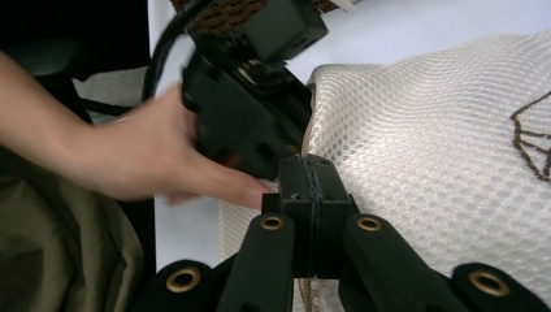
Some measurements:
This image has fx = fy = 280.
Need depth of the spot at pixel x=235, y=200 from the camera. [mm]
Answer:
Approximately 177 mm.
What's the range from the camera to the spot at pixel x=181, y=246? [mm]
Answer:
Approximately 241 mm.
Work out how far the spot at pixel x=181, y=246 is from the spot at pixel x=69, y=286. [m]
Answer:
Approximately 0.179 m.
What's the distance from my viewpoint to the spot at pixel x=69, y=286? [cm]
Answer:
Approximately 31.2 cm.
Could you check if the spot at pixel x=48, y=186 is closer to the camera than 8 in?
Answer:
No.
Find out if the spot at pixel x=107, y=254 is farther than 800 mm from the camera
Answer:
No.
